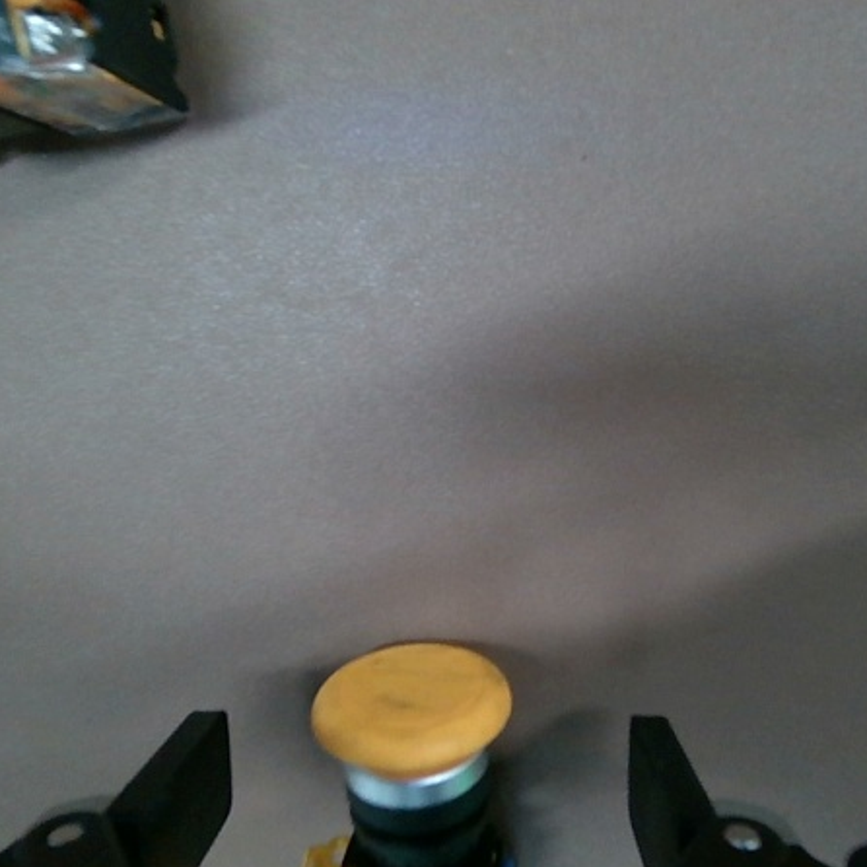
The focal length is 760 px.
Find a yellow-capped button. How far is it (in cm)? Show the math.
Pixel: (415, 720)
Opposite edges: (311, 725), (511, 698)
Apparent size = √((511 − 311)² + (725 − 698)²) = 202 px
Actual size ≈ 3.9 cm
Depth = focal length × actual size ÷ apparent size = 760 × 3.9 ÷ 202 = 14.7 cm
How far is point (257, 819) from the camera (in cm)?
17.7
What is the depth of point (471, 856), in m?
0.149
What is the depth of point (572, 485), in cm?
15.3
